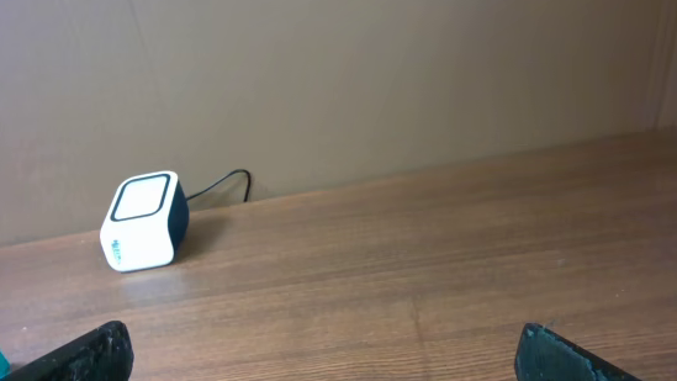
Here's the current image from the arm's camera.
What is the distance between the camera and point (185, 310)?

about 41.6 cm

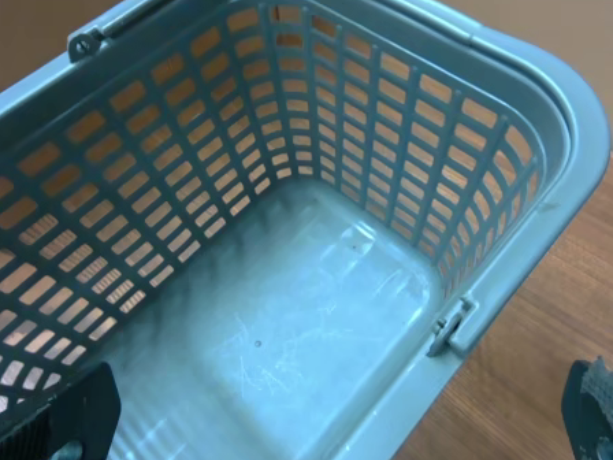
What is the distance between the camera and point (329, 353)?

about 43.4 cm

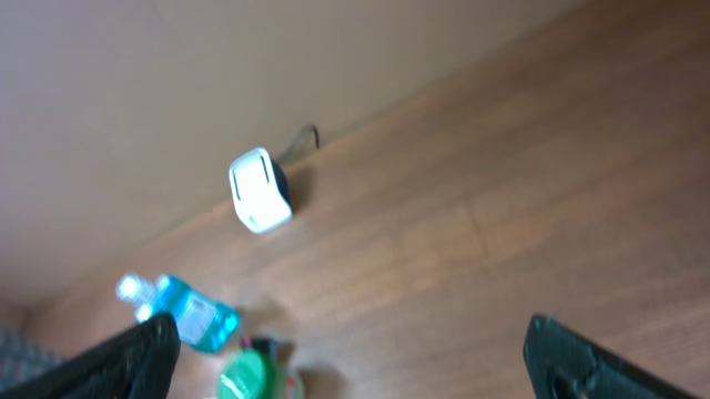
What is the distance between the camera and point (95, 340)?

about 71.2 cm

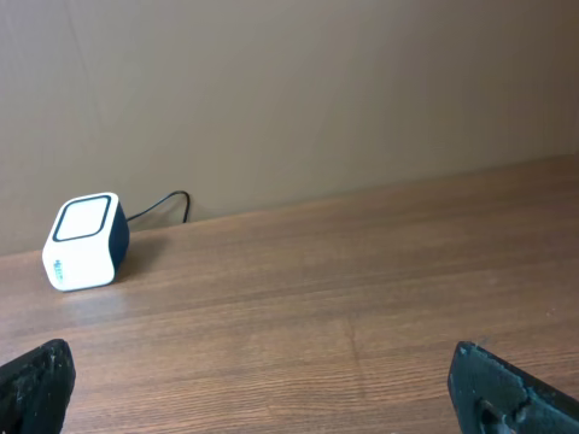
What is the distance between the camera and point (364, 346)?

about 34.5 cm

